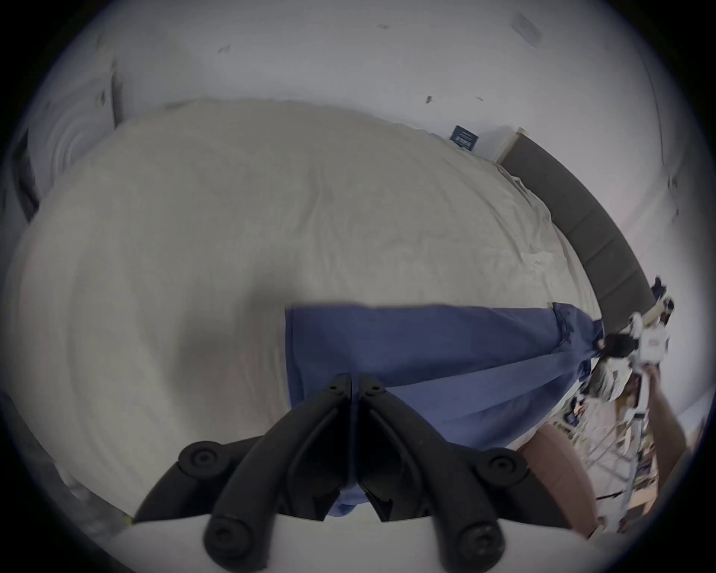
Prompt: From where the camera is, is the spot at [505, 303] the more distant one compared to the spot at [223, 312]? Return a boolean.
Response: true

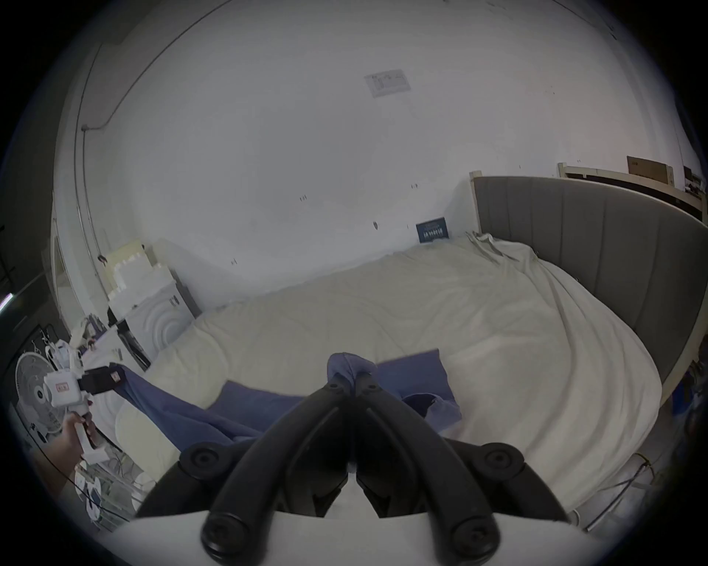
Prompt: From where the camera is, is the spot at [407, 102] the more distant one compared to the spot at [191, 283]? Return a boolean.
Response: false

